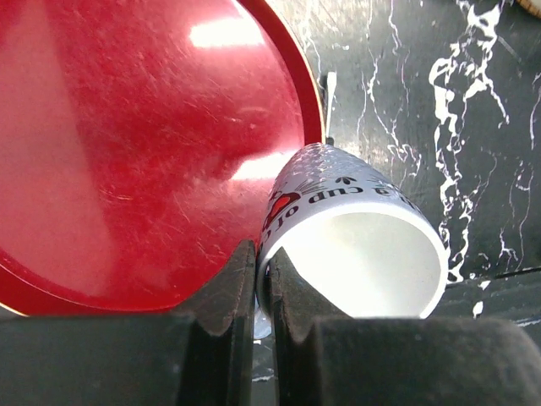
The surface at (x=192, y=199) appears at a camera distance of 12 in.
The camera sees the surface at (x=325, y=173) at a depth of 6 in.
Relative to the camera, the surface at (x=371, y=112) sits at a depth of 12 in.
